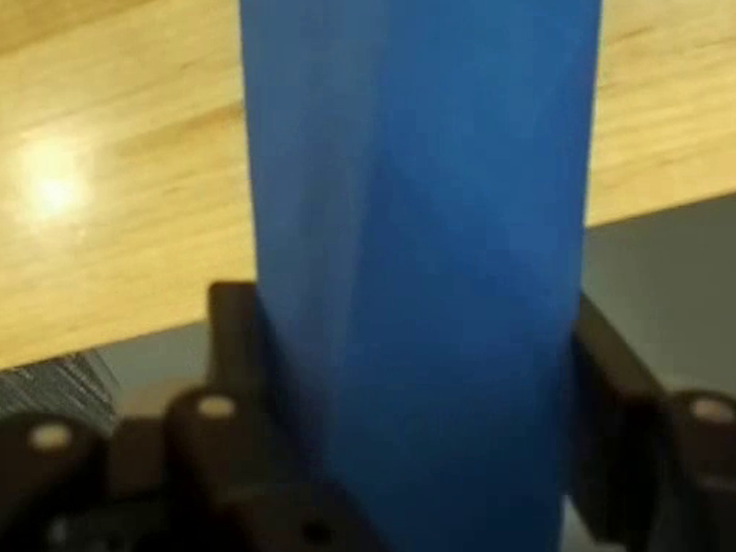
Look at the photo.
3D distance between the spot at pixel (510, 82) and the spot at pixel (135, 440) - 6.7 cm
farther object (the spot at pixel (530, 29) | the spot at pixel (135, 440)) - The spot at pixel (530, 29)
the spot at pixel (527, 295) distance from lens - 14.5 cm
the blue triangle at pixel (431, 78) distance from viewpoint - 14.2 cm
